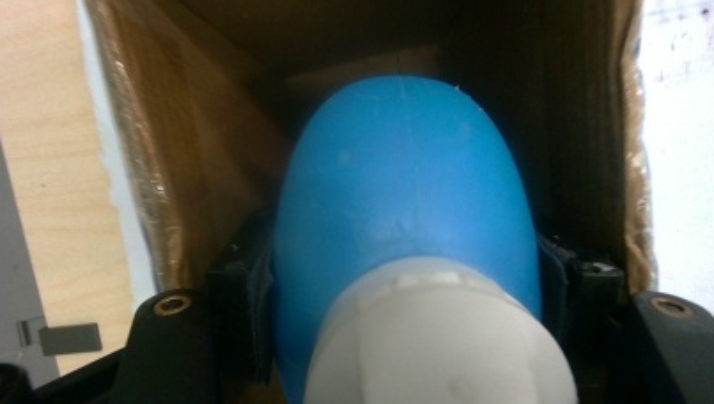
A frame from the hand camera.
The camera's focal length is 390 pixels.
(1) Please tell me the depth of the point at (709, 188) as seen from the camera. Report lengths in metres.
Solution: 0.229 metres
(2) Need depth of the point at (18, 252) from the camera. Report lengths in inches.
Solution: 11.6 inches
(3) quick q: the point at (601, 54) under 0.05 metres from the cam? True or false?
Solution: false
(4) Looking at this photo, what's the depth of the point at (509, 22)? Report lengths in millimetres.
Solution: 98 millimetres
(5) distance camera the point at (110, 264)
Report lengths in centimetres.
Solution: 27.0 centimetres
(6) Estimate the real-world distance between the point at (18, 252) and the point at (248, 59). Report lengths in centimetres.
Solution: 27.7 centimetres
